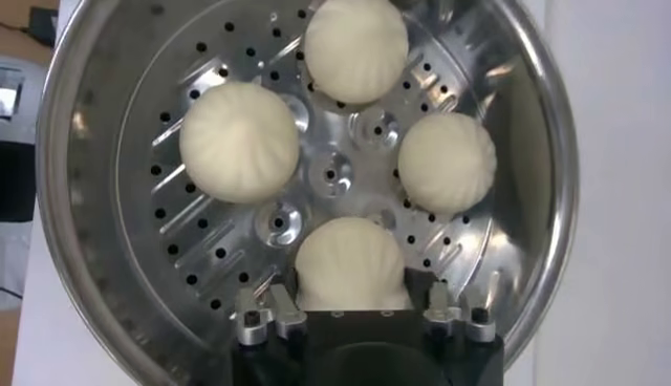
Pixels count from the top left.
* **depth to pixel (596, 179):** 46 cm.
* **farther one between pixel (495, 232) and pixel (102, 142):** Pixel (495, 232).
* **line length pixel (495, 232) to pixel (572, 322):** 29 cm.
